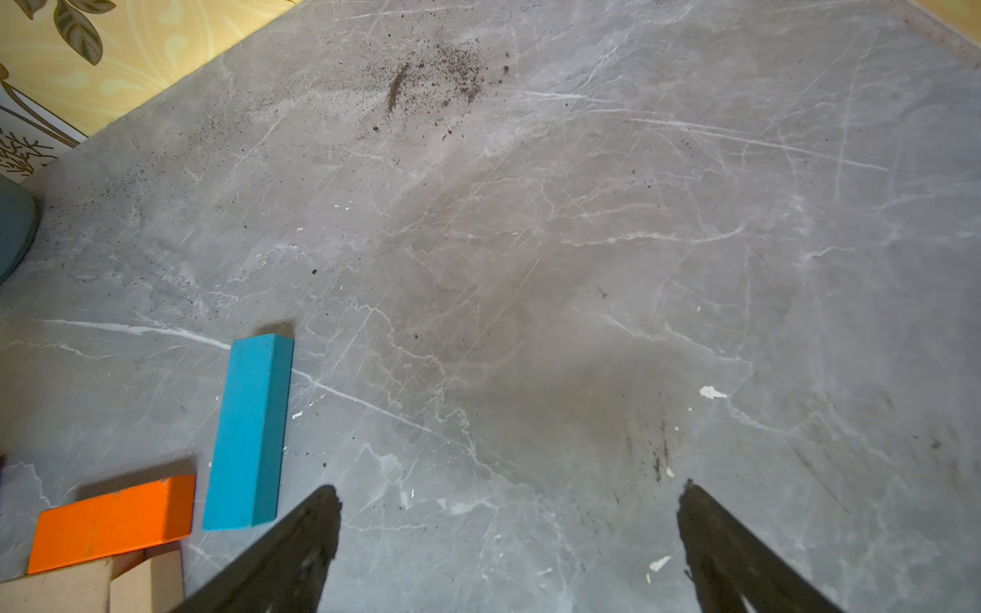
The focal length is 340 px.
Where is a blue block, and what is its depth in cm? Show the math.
Location: (250, 429)
Opposite edges: (217, 429), (284, 440)
Size in pixels = sqrt((284 - 217)^2 + (440 - 429)^2) = 68 px
Actual size: about 3.5 cm
Depth = focal length * actual size / size in pixels = 340 * 3.5 / 68 = 17.5 cm
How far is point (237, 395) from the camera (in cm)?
18.8
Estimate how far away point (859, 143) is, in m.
0.167
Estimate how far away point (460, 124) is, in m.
0.230
